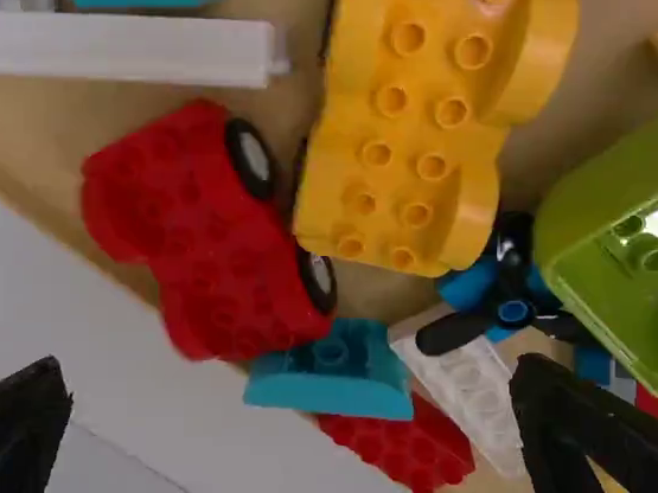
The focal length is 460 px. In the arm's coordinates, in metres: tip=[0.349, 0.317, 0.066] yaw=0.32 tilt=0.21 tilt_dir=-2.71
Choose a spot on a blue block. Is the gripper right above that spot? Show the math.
Blue block: at (347, 373)
Spot straight below the gripper: (328, 241)
Error right in the picture ~ 0.009 m
Error up in the picture ~ -0.055 m
Picture right, in the arm's axes = (cos(yaw), sin(yaw)) = (cos(0.32), sin(0.32)) = (0.949, 0.315)
Picture up, in the arm's axes = (-sin(yaw), cos(yaw)) = (-0.315, 0.949)
Move = error right * picture right + error up * picture up = 0.009 * (0.949, 0.315) + (-0.055) * (-0.315, 0.949) = (0.026, -0.049) m
New position = tip + move = (0.349, 0.317) + (0.026, -0.049) = (0.375, 0.268) m
Length of the move = sqrt(0.026**2 + (-0.049)**2) = 0.055 m
Lined up (within 0.02 m)? 0.055 >= 0.02, so no
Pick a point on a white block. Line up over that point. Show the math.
White block: at (74, 45)
Spot straight below the gripper: (328, 241)
Error right in the picture ~ -0.063 m
Error up in the picture ~ 0.059 m
Picture right, in the arm's axes = (cos(yaw), sin(yaw)) = (cos(0.32), sin(0.32)) = (0.949, 0.315)
Picture up, in the arm's axes = (-sin(yaw), cos(yaw)) = (-0.315, 0.949)
Move = error right * picture right + error up * picture up = -0.063 * (0.949, 0.315) + 0.059 * (-0.315, 0.949) = (-0.078, 0.036) m
New position = tip + move = (0.349, 0.317) + (-0.078, 0.036) = (0.271, 0.353) m
Length of the move = sqrt((-0.078)**2 + 0.036**2) = 0.086 m
Lined up before moving (within 0.02 m)? 0.086 >= 0.02, so no
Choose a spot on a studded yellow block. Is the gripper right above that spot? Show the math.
Studded yellow block: at (453, 27)
Spot straight below the gripper: (328, 241)
Error right in the picture ~ 0.029 m
Error up in the picture ~ 0.062 m
Picture right, in the arm's axes = (cos(yaw), sin(yaw)) = (cos(0.32), sin(0.32)) = (0.949, 0.315)
Picture up, in the arm's axes = (-sin(yaw), cos(yaw)) = (-0.315, 0.949)
Move = error right * picture right + error up * picture up = 0.029 * (0.949, 0.315) + 0.062 * (-0.315, 0.949) = (0.008, 0.068) m
New position = tip + move = (0.349, 0.317) + (0.008, 0.068) = (0.357, 0.385) m
Length of the move = sqrt(0.008**2 + 0.068**2) = 0.068 m
Lined up (within 0.02 m)? 0.068 >= 0.02, so no
